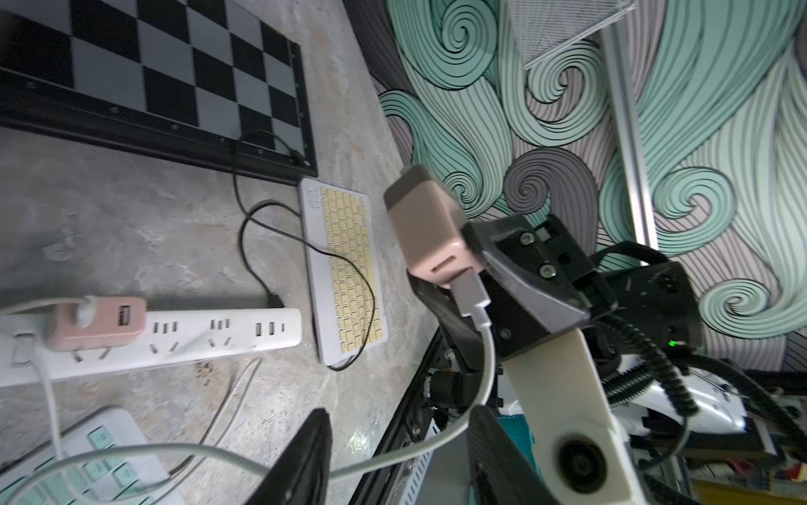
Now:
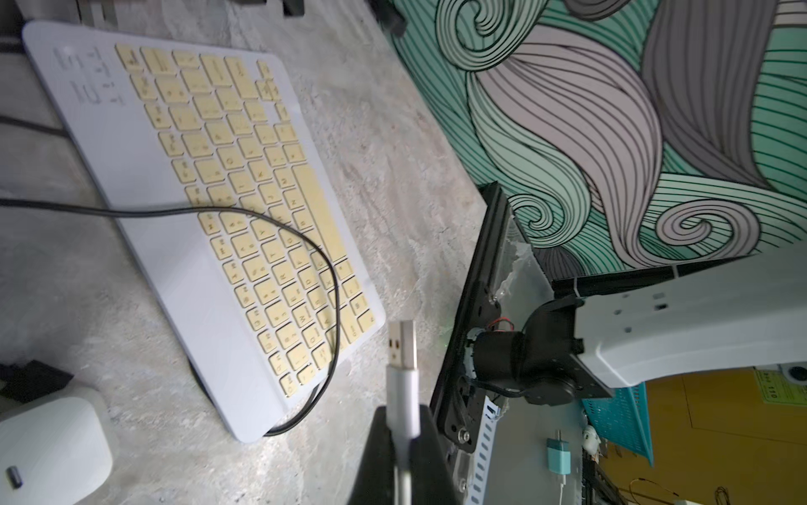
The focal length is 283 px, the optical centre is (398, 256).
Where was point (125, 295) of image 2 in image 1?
[301, 281]
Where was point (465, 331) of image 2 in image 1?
[427, 368]
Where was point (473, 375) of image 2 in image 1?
[428, 395]
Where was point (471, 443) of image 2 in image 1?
[419, 437]
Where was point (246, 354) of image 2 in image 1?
[332, 325]
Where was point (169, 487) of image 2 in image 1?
[295, 368]
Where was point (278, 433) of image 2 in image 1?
[333, 370]
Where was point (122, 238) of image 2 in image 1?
[305, 259]
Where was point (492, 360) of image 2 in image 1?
[441, 384]
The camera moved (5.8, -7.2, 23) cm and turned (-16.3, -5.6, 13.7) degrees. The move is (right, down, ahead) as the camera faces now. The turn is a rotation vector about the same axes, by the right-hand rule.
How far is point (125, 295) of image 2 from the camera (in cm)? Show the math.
Same point in image 1: (301, 281)
Lens distortion: small
Without the rotation = (301, 281) rotated by (16.3, 5.6, -13.7) degrees = (329, 220)
Disparity in x = 329 - 125 = 204 px
Pixels from centre = 329 - 398 = -69 px
Depth = (focal length * move right - pixels from centre * move ahead) / disparity = (283 * 5.8 - (-69) * 23) / 204 = (1641.4 - (-1587)) / 204 = 3228.4 / 204 = 15.8 cm
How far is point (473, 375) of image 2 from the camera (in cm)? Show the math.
Same point in image 1: (428, 395)
Lens distortion: small, but non-square pixels can throw off triangulation
Depth by eye ~ 34.3 cm
